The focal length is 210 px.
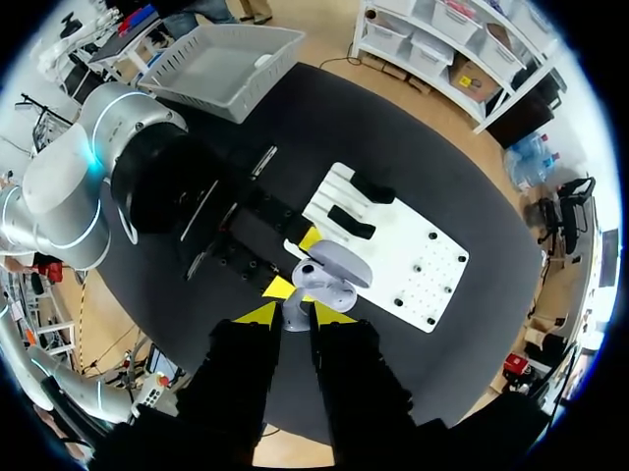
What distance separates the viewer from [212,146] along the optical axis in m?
0.331

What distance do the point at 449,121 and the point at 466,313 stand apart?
1.488 m

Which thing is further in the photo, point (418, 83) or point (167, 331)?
point (418, 83)

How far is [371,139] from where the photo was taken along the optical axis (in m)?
0.320

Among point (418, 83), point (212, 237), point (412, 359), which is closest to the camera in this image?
point (212, 237)

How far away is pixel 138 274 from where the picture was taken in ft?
1.028

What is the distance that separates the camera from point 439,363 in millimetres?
270

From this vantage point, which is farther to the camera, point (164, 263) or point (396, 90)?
point (396, 90)

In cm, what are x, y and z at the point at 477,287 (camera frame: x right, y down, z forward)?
(33.4, 11.1, 28.1)

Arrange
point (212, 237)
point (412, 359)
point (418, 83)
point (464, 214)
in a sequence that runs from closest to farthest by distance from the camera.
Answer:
point (212, 237) < point (412, 359) < point (464, 214) < point (418, 83)

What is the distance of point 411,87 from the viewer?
113.8 centimetres

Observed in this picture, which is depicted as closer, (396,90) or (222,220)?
(222,220)

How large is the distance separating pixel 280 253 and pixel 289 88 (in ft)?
1.028

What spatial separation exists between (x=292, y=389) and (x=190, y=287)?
25.0 cm

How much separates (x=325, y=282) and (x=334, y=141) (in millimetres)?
261

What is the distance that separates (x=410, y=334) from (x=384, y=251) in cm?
15.4

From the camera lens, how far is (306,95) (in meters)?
0.336

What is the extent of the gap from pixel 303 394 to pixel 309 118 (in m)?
0.490

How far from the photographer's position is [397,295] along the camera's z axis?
0.287m

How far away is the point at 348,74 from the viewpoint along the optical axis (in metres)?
1.167

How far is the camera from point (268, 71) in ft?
0.934

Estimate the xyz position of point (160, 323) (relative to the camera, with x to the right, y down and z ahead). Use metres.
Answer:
(-0.274, 0.183, 0.302)

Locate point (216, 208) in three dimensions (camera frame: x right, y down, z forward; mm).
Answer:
(-64, -15, 145)
